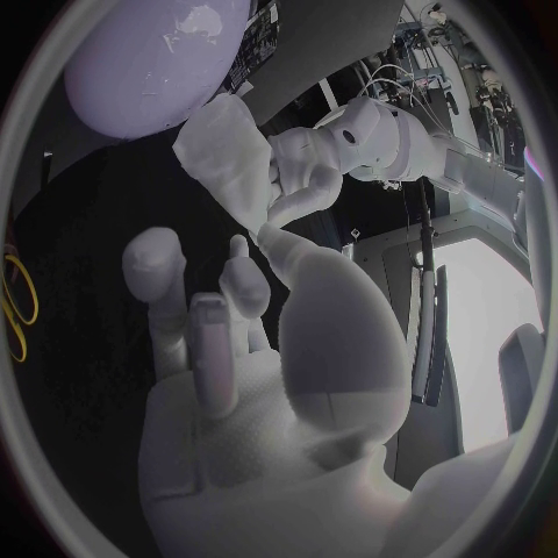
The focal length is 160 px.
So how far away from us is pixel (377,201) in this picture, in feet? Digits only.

7.1

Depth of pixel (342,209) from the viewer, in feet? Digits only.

7.9

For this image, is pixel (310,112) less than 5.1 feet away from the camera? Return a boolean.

false

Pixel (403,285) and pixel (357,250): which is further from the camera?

pixel (357,250)

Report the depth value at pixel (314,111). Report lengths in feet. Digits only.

6.9

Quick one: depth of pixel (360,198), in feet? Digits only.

7.3

